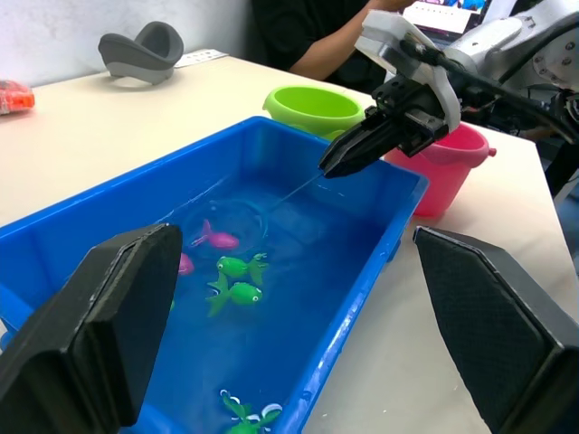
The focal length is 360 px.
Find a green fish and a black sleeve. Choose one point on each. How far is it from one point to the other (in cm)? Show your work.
Green fish: pixel (244, 294), depth ~ 27.6 cm
Black sleeve: pixel (284, 23), depth ~ 91.0 cm
Difference across the image ~ 55.6 cm
Depth difference = 91.0 - 27.6 = 63.4 cm
Total distance = sqrt(difference across the image**2 + depth difference**2) = sqrt(55.6**2 + 63.4**2) = 84.3 cm
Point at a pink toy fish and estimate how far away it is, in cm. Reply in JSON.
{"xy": [220, 240], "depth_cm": 32.4}
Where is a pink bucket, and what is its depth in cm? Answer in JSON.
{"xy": [447, 162], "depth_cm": 35.5}
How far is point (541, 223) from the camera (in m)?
0.468
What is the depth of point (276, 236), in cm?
35.2
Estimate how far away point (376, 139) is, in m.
0.304
